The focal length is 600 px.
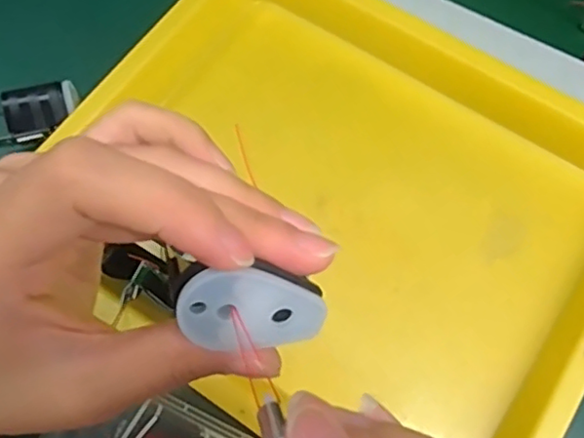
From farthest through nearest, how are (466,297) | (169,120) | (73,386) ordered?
(466,297)
(169,120)
(73,386)

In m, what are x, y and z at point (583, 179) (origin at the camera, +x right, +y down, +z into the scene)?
(0.173, -0.023, 0.338)

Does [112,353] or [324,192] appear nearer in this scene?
[112,353]

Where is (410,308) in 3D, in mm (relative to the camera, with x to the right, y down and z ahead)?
(71, 53, 348)

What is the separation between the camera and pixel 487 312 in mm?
336

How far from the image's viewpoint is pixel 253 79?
39.8 centimetres

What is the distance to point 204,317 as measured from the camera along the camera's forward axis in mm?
140

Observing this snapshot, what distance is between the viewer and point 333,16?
403 mm

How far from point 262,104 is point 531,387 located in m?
0.236

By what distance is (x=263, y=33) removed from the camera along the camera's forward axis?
40.6 centimetres

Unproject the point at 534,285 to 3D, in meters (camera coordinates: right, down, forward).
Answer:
(0.141, 0.038, 0.333)

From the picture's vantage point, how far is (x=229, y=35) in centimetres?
40.4

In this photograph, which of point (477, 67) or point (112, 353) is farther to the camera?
point (477, 67)

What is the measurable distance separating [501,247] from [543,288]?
3.4 cm

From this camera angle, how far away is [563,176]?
343 mm

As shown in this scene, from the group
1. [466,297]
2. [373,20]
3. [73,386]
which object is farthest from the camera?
[373,20]

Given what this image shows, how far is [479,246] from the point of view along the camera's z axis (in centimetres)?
34.9

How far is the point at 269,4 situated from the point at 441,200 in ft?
0.584

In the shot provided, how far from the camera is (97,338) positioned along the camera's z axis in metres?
0.157

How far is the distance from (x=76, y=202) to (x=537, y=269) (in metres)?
0.285

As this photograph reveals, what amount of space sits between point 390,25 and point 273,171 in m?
0.127

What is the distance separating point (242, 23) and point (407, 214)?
171 millimetres

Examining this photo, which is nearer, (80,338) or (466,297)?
(80,338)
